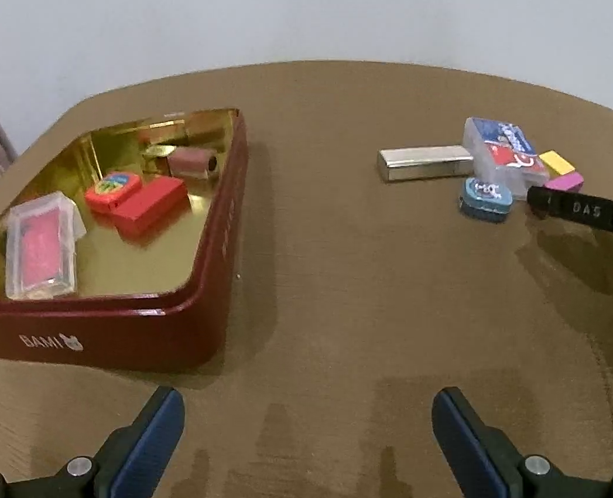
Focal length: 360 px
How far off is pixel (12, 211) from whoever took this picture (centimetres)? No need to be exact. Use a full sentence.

Pixel (12, 211) is at a depth of 20 cm.

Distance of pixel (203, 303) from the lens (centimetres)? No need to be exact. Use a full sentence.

From the lens, pixel (203, 303) is about 15 cm away.

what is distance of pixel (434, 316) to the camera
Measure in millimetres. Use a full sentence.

The distance between the lens and pixel (434, 316) is 206 mm.

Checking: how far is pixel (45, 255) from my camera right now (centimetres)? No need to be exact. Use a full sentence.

From the viewpoint of this photo, pixel (45, 255) is 19 cm away.

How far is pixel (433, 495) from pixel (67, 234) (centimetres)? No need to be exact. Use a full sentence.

Between pixel (433, 495) and pixel (67, 234), the distance is 27 cm.

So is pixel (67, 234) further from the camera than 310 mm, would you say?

No

